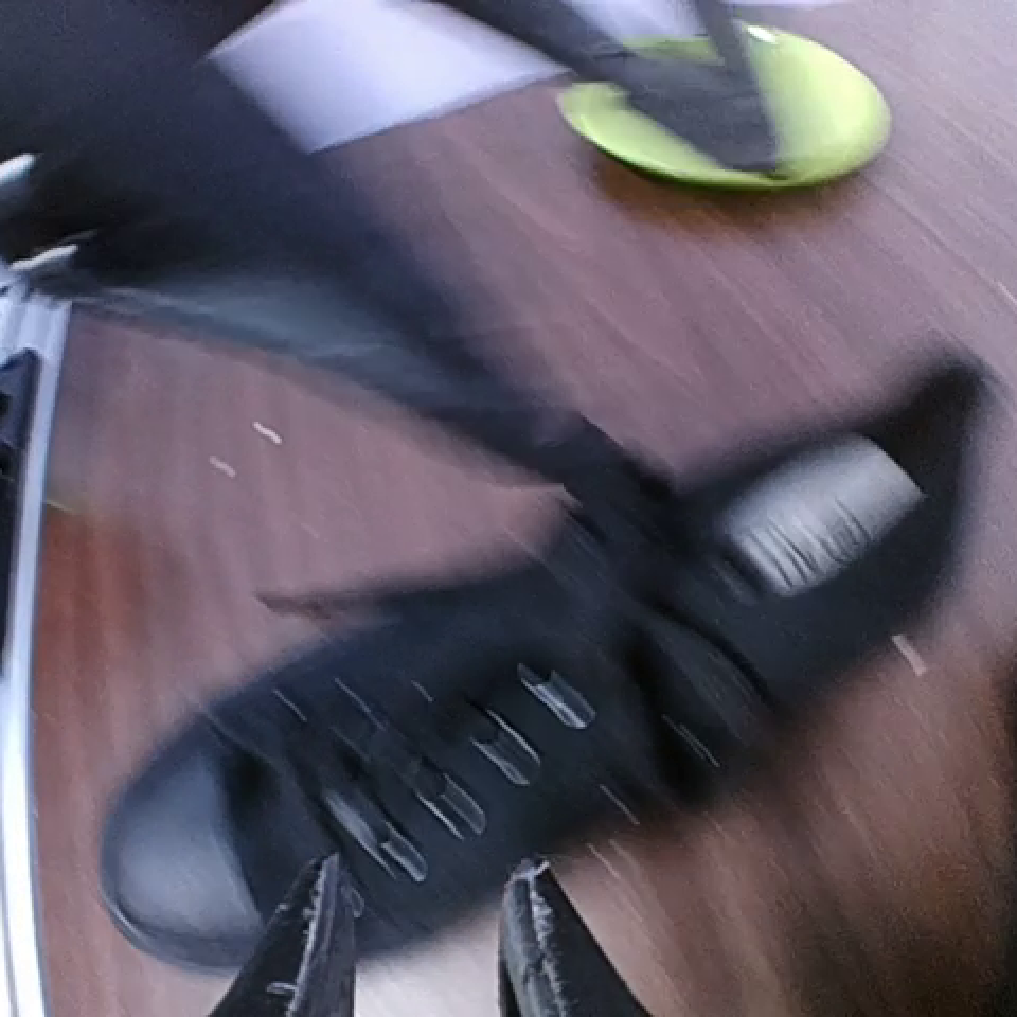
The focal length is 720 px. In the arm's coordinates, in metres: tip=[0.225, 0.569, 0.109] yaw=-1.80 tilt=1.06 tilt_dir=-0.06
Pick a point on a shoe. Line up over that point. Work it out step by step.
Shoe: at (568, 689)
Where the gripper would land: (531, 911)
Gap right in the picture ≈ 0.020 m
Gap up in the picture ≈ 0.041 m
Picture right, in the arm's axes = (cos(yaw), sin(yaw)) = (cos(-1.80), sin(-1.80)) = (-0.227, -0.974)
Picture up, in the arm's axes = (-sin(yaw), cos(yaw)) = (0.974, -0.227)
Move = gap right × picture right + gap up × picture up = 0.020 × (-0.227, -0.974) + 0.041 × (0.974, -0.227) = (0.035, -0.029) m
Target = tip + move = (0.225, 0.569) + (0.035, -0.029) = (0.260, 0.540) m
Distance to move = √(0.035² + (-0.029)²) = 0.045 m
Lined up before the move (within 0.02 m)? 0.045 ≥ 0.02, so no
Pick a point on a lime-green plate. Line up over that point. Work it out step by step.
Lime-green plate: at (833, 121)
Where the gripper would land: (531, 911)
Gap right in the picture ≈ 0.185 m
Gap up in the picture ≈ 0.285 m
Picture right, in the arm's axes = (cos(yaw), sin(yaw)) = (cos(-1.80), sin(-1.80)) = (-0.227, -0.974)
Picture up, in the arm's axes = (-sin(yaw), cos(yaw)) = (0.974, -0.227)
Move = gap right × picture right + gap up × picture up = 0.185 × (-0.227, -0.974) + 0.285 × (0.974, -0.227) = (0.236, -0.245) m
Target = tip + move = (0.225, 0.569) + (0.236, -0.245) = (0.461, 0.324) m
Distance to move = √(0.236² + (-0.245)²) = 0.340 m
Lined up before the move (within 0.02 m)? 0.340 ≥ 0.02, so no
